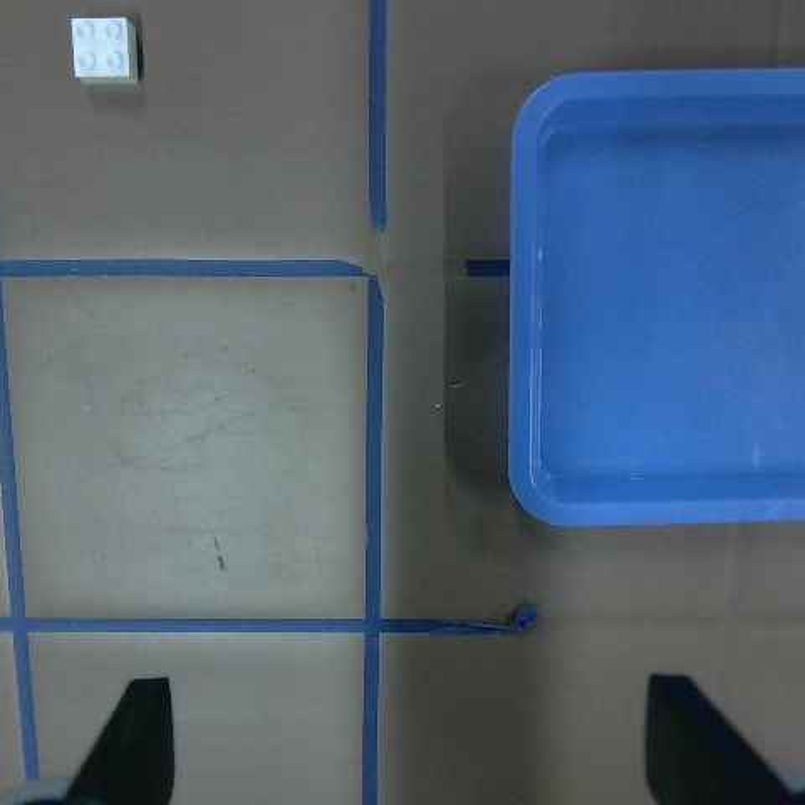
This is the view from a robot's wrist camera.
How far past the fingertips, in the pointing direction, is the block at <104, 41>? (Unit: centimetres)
31.6
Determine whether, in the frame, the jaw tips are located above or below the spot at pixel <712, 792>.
Above
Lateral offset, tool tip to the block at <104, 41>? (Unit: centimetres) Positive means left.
15.8
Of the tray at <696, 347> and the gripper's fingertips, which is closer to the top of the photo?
The tray at <696, 347>
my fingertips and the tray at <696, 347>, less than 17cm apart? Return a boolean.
False
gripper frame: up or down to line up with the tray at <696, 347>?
up
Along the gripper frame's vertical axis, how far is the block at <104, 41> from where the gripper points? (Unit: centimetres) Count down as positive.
-23.4
